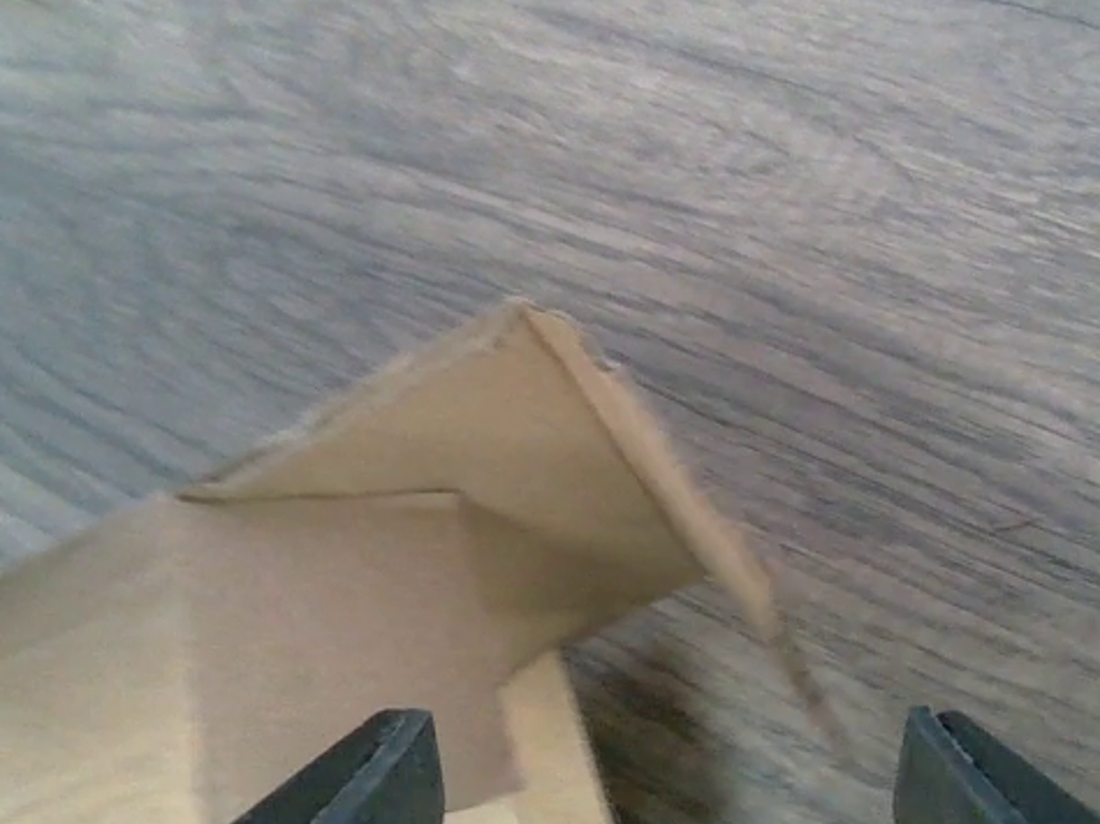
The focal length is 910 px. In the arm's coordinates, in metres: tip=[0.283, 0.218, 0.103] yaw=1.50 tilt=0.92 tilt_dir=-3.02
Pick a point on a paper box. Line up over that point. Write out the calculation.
Paper box: pixel (475, 510)
Where the gripper would land: (781, 818)
Gap right in the image ≈ -0.036 m
Gap up in the image ≈ 0.041 m
Image right, in the arm's axes = (cos(yaw), sin(yaw)) = (cos(1.50), sin(1.50)) = (0.071, 0.997)
Image up, in the arm's axes = (-sin(yaw), cos(yaw)) = (-0.997, 0.071)
Move = gap right × image right + gap up × image up = -0.036 × (0.071, 0.997) + 0.041 × (-0.997, 0.071) = (-0.043, -0.033) m
New position = tip + move = (0.283, 0.218) + (-0.043, -0.033) = (0.240, 0.185) m
Distance to move = √((-0.043)² + (-0.033)²) = 0.054 m
Lined up before moving (within 0.02 m)? 0.054 ≥ 0.02, so no
